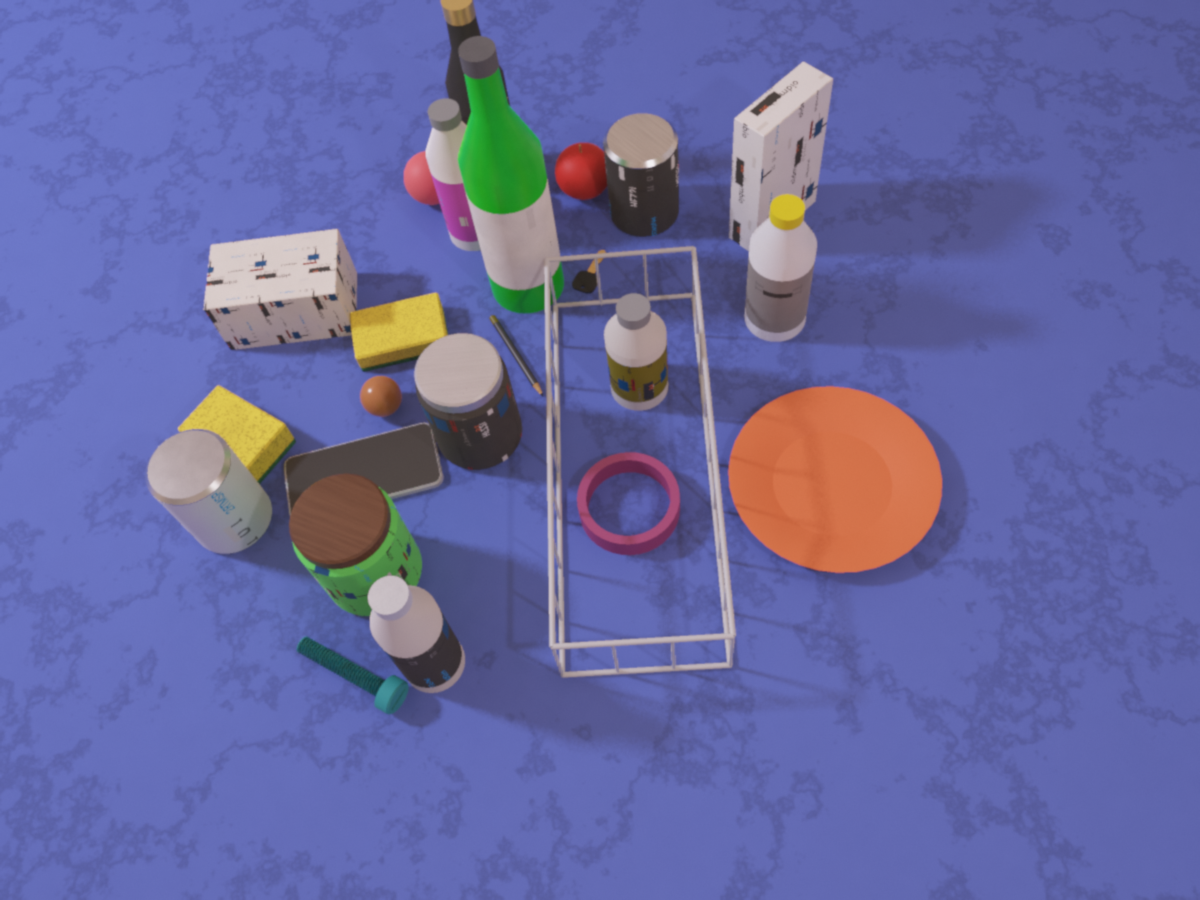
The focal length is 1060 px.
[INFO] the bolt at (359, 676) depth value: 35.0 inches.
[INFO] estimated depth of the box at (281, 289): 40.7 inches.
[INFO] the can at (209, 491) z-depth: 34.9 inches.
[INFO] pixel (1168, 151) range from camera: 44.3 inches.
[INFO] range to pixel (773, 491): 37.8 inches.
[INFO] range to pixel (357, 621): 36.8 inches.
